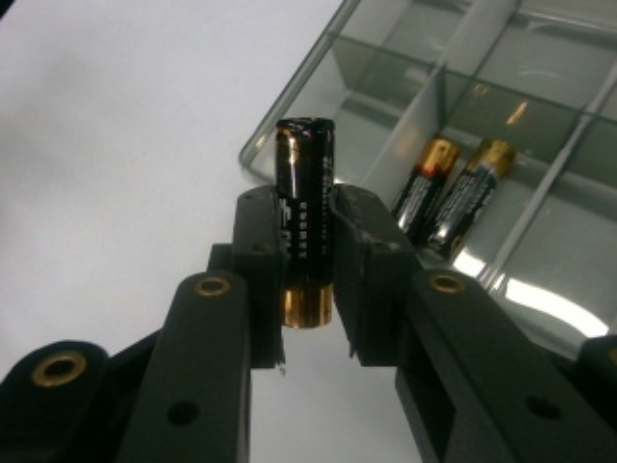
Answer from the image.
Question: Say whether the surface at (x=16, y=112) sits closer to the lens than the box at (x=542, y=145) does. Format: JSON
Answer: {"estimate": false}

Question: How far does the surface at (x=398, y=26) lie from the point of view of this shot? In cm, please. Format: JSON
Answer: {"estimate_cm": 20.8}

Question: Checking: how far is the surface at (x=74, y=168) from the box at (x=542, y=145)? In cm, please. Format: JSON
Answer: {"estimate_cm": 24.5}

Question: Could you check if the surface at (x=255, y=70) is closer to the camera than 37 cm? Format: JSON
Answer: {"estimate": true}

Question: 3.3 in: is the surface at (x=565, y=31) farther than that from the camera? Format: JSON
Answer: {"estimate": true}

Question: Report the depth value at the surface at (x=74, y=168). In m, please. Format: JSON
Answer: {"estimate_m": 0.247}

